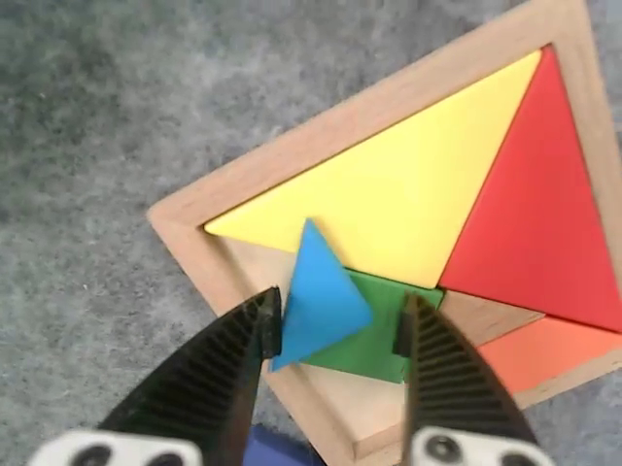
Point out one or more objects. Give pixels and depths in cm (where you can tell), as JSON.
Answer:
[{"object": "large yellow triangle", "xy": [398, 185], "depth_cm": 11.8}, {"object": "large red triangle", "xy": [535, 223], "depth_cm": 12.4}, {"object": "small blue triangle", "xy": [316, 296]}, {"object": "square wooden tray", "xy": [244, 185], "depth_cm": 11.8}]

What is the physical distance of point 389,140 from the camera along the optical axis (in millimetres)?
114

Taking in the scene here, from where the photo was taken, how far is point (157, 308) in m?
0.140

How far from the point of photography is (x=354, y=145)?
11.5cm

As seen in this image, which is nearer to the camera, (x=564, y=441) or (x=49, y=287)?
(x=49, y=287)

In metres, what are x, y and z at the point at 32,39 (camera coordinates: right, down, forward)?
(-0.068, -0.047, 0.111)

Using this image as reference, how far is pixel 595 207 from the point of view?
0.124 meters

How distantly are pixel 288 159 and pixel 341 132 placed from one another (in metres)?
0.015

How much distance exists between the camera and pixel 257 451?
153 millimetres

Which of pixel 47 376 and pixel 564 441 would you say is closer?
pixel 47 376

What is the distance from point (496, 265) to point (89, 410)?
0.141m

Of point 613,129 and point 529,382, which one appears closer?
point 613,129

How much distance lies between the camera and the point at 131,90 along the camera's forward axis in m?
0.116

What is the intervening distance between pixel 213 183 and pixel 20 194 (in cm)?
5.6

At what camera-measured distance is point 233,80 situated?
0.117 m

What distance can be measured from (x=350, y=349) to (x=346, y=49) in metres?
0.087

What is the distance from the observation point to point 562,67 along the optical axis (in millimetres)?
110

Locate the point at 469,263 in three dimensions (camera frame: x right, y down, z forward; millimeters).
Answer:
(47, 10, 127)
